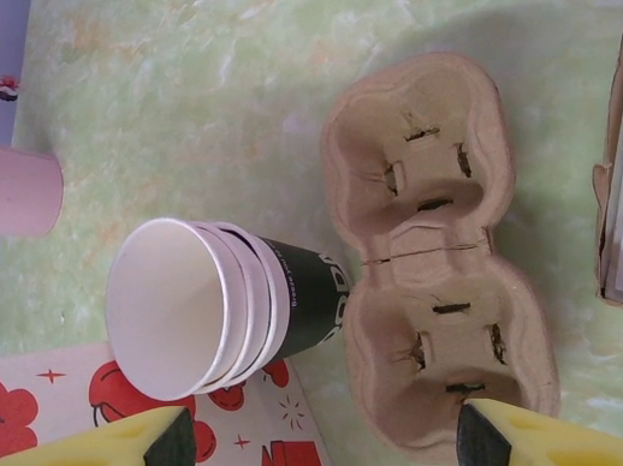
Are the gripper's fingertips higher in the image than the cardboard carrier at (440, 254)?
No.

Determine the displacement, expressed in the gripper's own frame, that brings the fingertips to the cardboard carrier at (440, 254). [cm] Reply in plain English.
Measured from the fingertips in the gripper's own frame, the cardboard carrier at (440, 254) lies 6.1 cm right, 3.4 cm down and 14.5 cm forward.

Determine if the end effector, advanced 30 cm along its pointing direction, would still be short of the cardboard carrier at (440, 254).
No

